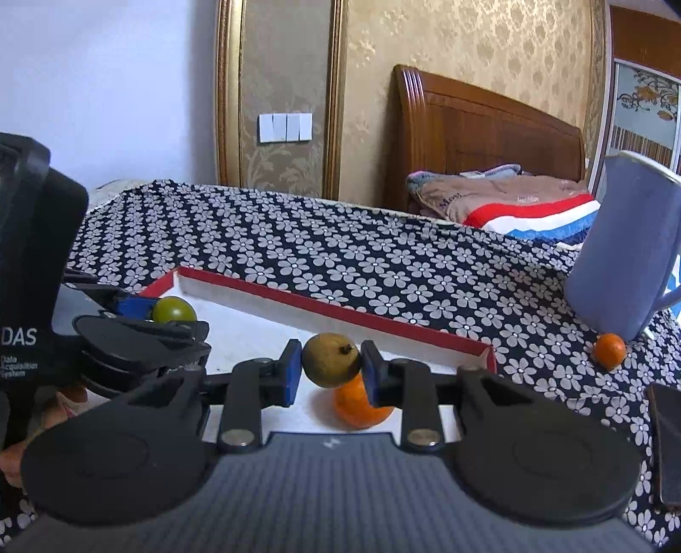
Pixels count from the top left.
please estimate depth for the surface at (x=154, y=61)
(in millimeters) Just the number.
706
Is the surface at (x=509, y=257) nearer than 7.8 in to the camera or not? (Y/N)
N
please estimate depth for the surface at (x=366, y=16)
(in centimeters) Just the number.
86.1
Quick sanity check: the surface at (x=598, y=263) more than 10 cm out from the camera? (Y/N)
Y
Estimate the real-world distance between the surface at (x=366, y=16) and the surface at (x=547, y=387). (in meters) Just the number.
1.200
